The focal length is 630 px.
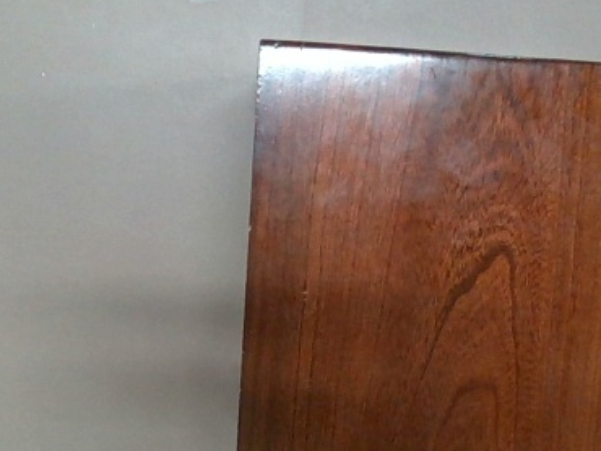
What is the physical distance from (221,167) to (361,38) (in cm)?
17.3

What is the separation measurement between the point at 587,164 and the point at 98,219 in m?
0.414

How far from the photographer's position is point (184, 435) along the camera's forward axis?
2.028 ft

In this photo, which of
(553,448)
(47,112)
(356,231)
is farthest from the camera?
(47,112)

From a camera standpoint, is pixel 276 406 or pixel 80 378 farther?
pixel 80 378

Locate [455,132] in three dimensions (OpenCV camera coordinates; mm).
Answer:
(92, -56, 386)

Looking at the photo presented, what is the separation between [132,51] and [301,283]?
0.304 meters

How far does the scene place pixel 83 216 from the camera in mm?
584

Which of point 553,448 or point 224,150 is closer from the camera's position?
point 553,448

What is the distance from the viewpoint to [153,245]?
1.941 feet

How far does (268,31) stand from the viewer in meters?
0.573

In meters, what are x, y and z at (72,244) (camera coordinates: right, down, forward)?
(-0.218, 0.018, 0.586)

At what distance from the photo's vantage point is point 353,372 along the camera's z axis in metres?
0.401

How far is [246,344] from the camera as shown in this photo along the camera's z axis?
0.394 metres

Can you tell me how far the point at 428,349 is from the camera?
1.320 feet

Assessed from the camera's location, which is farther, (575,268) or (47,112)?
(47,112)

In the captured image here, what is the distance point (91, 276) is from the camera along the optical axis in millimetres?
592

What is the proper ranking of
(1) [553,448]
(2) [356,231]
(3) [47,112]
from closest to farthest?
(2) [356,231]
(1) [553,448]
(3) [47,112]

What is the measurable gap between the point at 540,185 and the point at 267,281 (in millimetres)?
177

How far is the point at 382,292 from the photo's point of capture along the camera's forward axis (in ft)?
1.297

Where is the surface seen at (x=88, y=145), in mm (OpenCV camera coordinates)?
(-197, -75, 575)

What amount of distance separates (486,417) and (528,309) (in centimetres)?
7.6

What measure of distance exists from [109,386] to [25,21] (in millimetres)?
353
